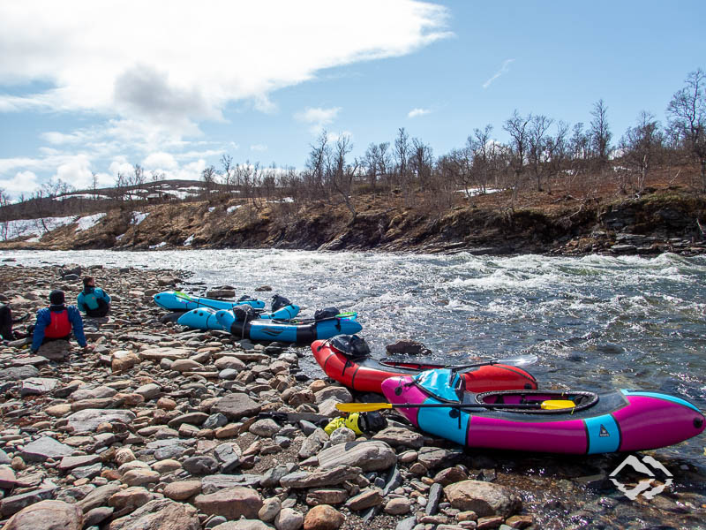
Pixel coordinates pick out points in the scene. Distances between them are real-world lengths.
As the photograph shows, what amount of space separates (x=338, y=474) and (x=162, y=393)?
9.27ft

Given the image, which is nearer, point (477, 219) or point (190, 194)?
point (477, 219)

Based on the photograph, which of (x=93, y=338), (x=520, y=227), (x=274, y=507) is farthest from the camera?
(x=520, y=227)

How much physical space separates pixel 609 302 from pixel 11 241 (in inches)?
2999

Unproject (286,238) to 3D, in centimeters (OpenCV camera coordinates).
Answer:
(-661, -267, 3909)

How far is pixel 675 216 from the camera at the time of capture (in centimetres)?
2170

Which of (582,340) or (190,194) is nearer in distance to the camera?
(582,340)

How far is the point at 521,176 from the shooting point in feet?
145

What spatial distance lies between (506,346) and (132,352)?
6.52 meters

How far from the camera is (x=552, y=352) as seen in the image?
6.88 m

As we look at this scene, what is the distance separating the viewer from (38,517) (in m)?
2.42

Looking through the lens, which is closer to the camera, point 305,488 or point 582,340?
point 305,488

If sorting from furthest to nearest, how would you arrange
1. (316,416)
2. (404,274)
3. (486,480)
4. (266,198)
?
(266,198)
(404,274)
(316,416)
(486,480)

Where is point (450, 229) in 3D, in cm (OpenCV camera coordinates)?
(711, -260, 2870)

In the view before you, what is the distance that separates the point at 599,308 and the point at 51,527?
35.1ft

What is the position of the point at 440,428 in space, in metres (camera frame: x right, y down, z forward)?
(0.93, 1.73, 4.16)

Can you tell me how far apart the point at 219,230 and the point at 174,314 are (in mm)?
37192

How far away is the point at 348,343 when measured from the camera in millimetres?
6031

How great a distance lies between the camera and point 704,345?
6.75 metres

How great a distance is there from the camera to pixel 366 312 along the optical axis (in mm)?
10406

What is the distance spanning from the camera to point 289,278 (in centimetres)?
1714

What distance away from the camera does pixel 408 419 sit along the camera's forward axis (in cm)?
455

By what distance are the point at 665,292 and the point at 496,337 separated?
262 inches
